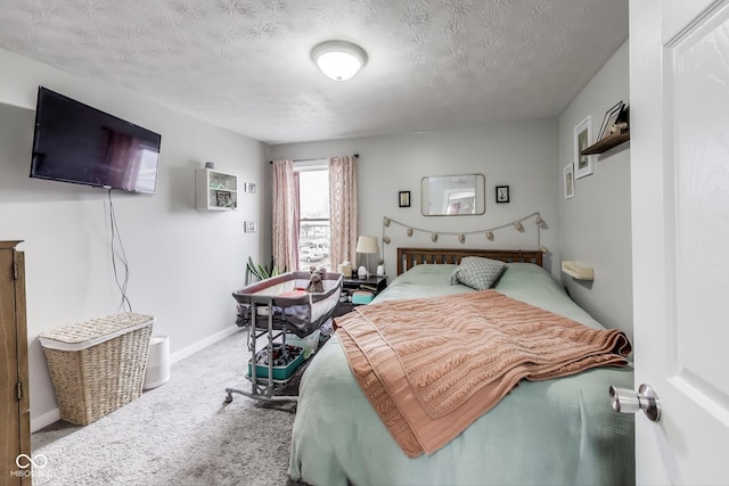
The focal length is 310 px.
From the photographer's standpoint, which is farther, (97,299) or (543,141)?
(543,141)

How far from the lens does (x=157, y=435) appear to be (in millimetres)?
1956

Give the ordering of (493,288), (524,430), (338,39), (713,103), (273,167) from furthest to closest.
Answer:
1. (273,167)
2. (493,288)
3. (338,39)
4. (524,430)
5. (713,103)

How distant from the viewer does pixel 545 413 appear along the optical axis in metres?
1.15

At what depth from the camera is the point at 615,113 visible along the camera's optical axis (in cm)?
193

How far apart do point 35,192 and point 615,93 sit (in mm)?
3844

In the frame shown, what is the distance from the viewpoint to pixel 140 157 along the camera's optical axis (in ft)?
8.17

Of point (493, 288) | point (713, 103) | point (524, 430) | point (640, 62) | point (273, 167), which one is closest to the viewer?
point (713, 103)

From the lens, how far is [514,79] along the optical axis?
2.41m

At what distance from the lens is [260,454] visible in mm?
1773

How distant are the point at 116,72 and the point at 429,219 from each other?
10.3 feet

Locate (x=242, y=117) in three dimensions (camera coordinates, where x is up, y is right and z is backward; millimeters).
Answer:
(1302, -1273, -3217)

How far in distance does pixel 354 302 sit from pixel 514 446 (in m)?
2.39

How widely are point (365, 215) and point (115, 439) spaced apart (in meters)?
3.06

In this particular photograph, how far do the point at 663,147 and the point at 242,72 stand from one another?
2.46 meters

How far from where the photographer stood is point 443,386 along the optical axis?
1251 mm

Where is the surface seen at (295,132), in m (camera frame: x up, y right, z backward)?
(1.34, -0.84, -3.75)

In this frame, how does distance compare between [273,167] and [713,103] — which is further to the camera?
[273,167]

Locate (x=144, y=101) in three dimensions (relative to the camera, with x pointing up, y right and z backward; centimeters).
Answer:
(123, -193, -271)

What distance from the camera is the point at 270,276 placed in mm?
4332

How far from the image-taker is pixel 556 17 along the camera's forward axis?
1.68 metres

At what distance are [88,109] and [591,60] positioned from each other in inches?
136

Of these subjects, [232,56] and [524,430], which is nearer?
[524,430]
